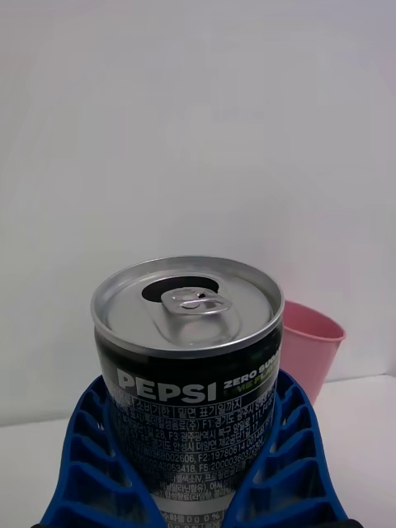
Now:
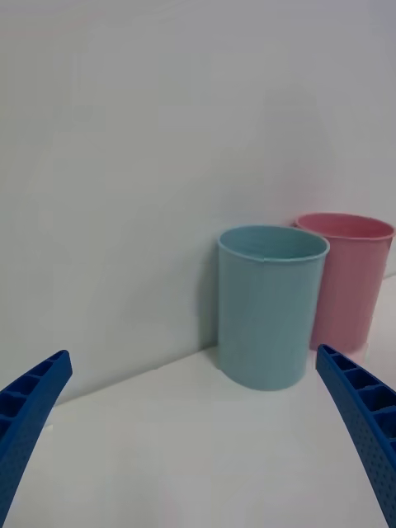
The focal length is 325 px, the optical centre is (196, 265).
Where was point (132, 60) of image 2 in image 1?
[118, 110]
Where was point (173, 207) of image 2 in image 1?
[124, 257]
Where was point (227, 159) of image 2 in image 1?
[192, 225]
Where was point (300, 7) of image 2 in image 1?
[293, 111]
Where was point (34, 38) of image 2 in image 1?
[23, 63]
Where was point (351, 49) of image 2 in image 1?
[336, 159]
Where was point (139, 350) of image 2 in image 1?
[45, 400]
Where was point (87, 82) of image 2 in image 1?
[66, 117]
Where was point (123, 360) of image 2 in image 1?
[22, 407]
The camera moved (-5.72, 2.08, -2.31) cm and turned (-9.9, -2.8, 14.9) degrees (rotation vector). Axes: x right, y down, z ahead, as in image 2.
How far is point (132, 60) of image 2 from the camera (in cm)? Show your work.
Same point in image 1: (118, 110)
Lens distortion: small
Without the rotation = (118, 110) rotated by (9.9, 2.8, -14.9) degrees = (80, 64)
Shift in x = 80 − 132 = -52 px
Pixels from centre = 80 − 196 = -116 px
Depth = (focal length × move right − pixels from centre × move ahead) / shift = (325 × (-5.72) − (-116) × (-2.31)) / (-52) = (-1859 − 267.96) / (-52) = -2126.96 / (-52) = 40.9 cm
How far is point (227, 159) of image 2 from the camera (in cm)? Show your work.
Same point in image 1: (192, 225)
Lens distortion: small
Without the rotation = (192, 225) rotated by (9.9, 2.8, -14.9) degrees = (190, 167)
Shift in x = 190 − 227 = -37 px
Pixels from centre = 190 − 196 = -6 px
Depth = (focal length × move right − pixels from centre × move ahead) / shift = (325 × (-5.72) − (-6) × (-2.31)) / (-37) = (-1859 − 13.86) / (-37) = -1872.86 / (-37) = 50.6 cm
